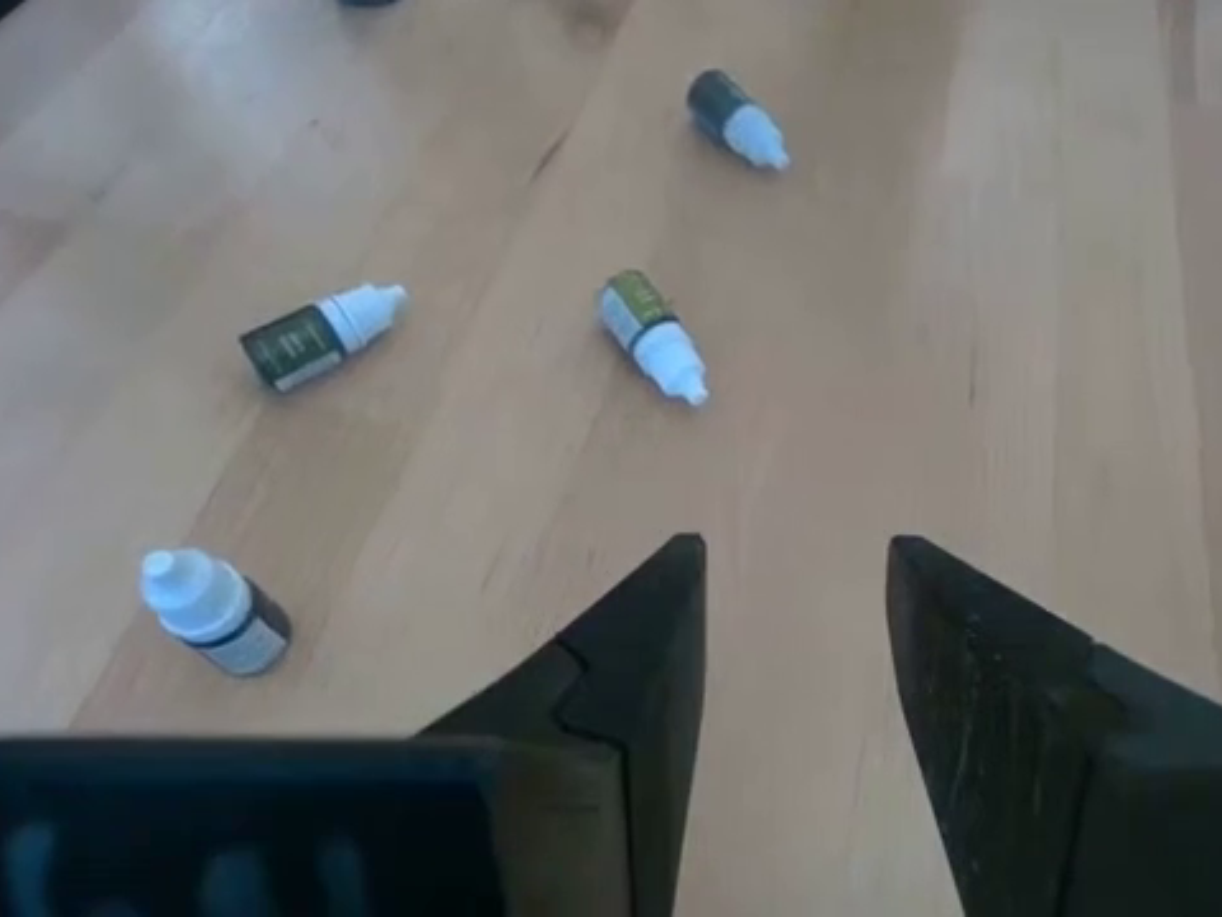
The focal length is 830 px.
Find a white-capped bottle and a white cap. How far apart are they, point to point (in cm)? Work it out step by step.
White-capped bottle: pixel (637, 319), depth ~ 24.6 cm
White cap: pixel (752, 131), depth ~ 29.8 cm
Difference across the image ~ 8.6 cm
Depth difference = 29.8 - 24.6 = 5.2 cm
Distance = sqrt(difference across the image**2 + depth difference**2) = sqrt(8.6**2 + 5.2**2) = 10.0 cm
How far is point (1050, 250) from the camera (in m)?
0.297
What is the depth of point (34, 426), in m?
0.231
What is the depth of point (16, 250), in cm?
26.3
